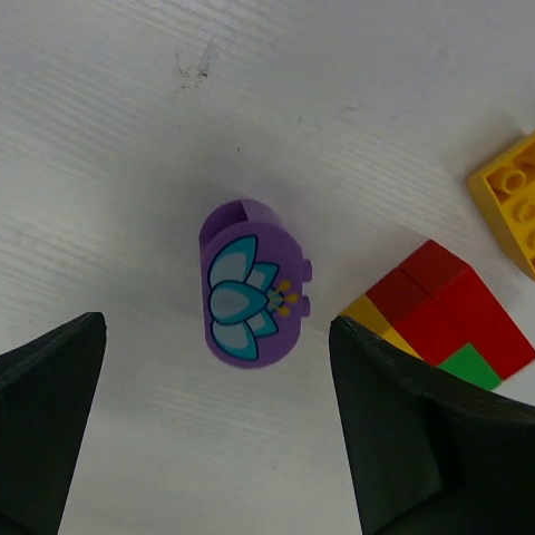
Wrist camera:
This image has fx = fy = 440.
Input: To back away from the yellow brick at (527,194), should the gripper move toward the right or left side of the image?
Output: left
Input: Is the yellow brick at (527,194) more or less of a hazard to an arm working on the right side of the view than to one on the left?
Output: more
